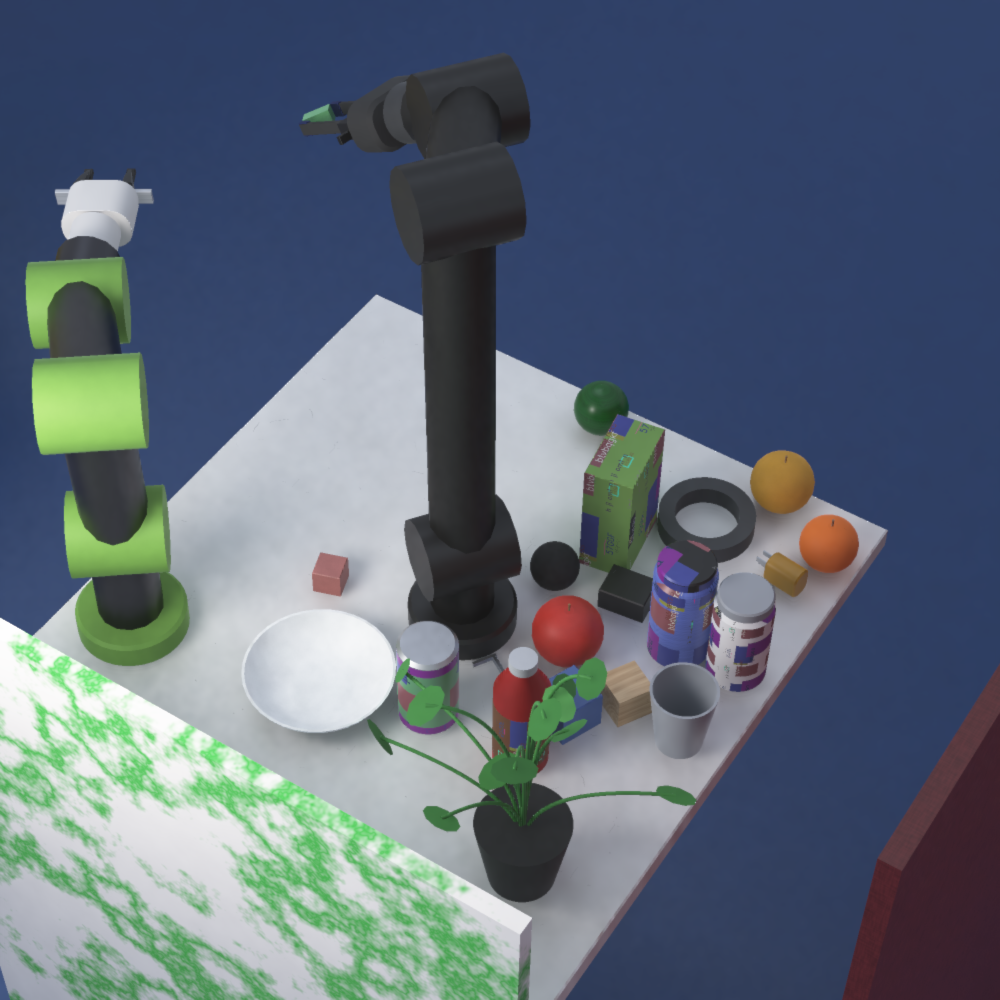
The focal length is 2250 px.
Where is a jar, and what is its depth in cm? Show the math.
Location: (682, 603)
Opposite edges: (651, 601), (712, 607)
Span in pixels = sqrt((712 - 651)^2 + (607 - 601)^2) = 61 px
True span ≈ 6.5 cm
Depth = focal length * true span / span in pixels = 2250 * 6.5 / 61 = 239.8 cm
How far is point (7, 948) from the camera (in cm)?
274.9
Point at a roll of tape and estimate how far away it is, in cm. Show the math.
Location: (712, 495)
Opposite edges: (660, 501), (753, 531)
Span in pixels = sqrt((753 - 660)^2 + (531 - 501)^2) = 98 px
True span ≈ 11.4 cm
Depth = focal length * true span / span in pixels = 2250 * 11.4 / 98 = 261.7 cm
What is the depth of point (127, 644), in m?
2.465
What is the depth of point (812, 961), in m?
3.092
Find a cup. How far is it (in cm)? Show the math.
Location: (682, 708)
Opposite edges: (681, 662), (691, 756)
Span in pixels = sqrt((691 - 681)^2 + (756 - 662)^2) = 95 px
True span ≈ 10.3 cm
Depth = focal length * true span / span in pixels = 2250 * 10.3 / 95 = 243.9 cm
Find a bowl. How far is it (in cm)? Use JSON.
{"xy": [318, 670], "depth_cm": 248.4}
